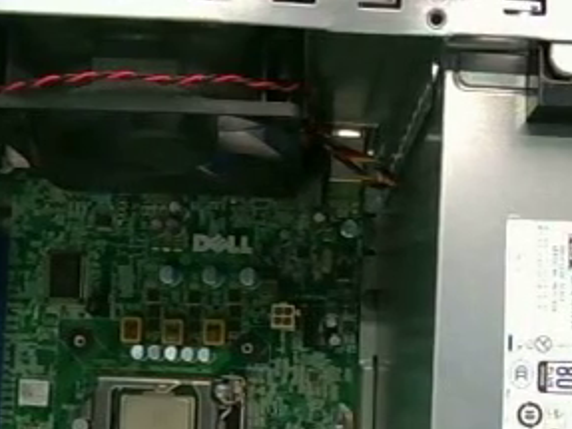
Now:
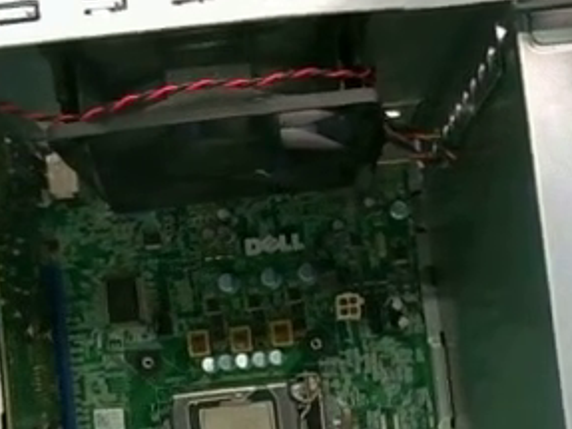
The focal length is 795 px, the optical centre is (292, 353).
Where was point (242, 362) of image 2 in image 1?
[170, 354]
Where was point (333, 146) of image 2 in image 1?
[274, 156]
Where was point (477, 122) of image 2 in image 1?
[414, 153]
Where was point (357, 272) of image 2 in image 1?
[299, 284]
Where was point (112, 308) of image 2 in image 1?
[53, 282]
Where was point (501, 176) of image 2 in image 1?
[422, 209]
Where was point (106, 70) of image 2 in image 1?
[37, 47]
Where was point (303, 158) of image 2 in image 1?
[243, 163]
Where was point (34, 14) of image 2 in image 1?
out of view
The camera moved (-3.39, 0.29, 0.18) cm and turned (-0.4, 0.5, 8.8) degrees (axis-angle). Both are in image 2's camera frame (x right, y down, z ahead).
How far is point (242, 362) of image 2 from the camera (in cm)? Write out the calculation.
Same point in image 1: (170, 354)
Lens distortion: small
Corrected for the turn = (170, 354) rotated by (0.4, -0.5, -8.8) degrees = (164, 368)
Parallax in x = 164 - 242 = -78 px
Pixels from centre = 164 - 292 = -128 px
Depth = (focal length * move right - pixels from centre * move ahead) / parallax = (795 * (-3.39) - (-128) * 0.18) / (-78) = (-2695.05 - (-23.04)) / (-78) = -2672.01 / (-78) = 34.3 cm
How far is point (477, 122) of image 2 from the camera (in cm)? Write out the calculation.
Same point in image 1: (414, 153)
Lens distortion: small
Corrected for the turn = (414, 153) rotated by (0.4, -0.5, -8.8) degrees = (375, 132)
Parallax in x = 375 - 477 = -102 px
Pixels from centre = 375 - 292 = 83 px
Depth = (focal length * move right - pixels from centre * move ahead) / parallax = (795 * (-3.39) - 83 * 0.18) / (-102) = (-2695.05 - 14.94) / (-102) = -2709.99 / (-102) = 26.6 cm
